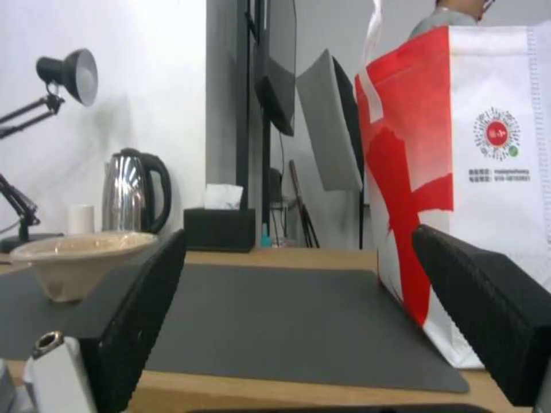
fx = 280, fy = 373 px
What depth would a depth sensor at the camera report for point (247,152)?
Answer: Around 1049 mm.
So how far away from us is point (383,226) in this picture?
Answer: Around 385 mm.
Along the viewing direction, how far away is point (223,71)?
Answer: Around 1058 mm.
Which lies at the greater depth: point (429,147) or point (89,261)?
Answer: Point (89,261).
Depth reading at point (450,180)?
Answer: Around 295 mm.
